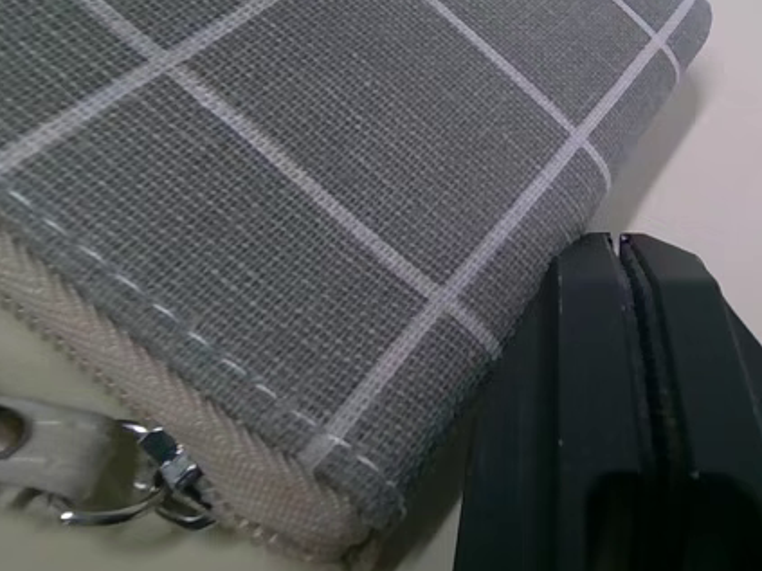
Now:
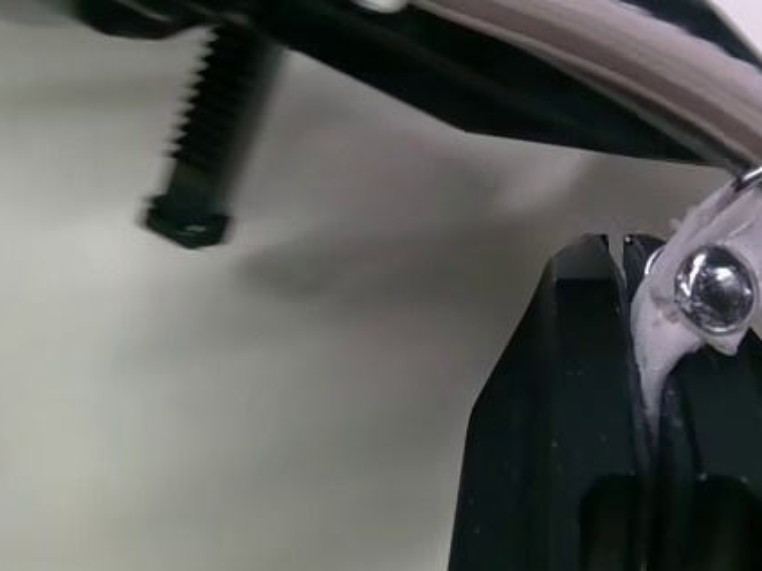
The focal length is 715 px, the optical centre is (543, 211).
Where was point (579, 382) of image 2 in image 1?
on the gripper
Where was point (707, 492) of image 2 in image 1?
on the gripper
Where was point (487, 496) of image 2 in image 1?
on the gripper
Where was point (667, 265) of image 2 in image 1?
moved
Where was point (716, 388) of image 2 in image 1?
on the gripper
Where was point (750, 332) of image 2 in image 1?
on the gripper
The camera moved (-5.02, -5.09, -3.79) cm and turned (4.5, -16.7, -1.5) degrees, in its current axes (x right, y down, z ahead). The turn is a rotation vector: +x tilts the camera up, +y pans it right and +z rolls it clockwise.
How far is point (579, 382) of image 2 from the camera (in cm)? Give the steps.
Match in image 1: it moves with the camera, so can't triangulate
Estimated depth ≈ 6.3 cm
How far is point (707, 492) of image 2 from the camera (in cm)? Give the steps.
Match in image 1: it moves with the camera, so can't triangulate
Estimated depth ≈ 5.8 cm
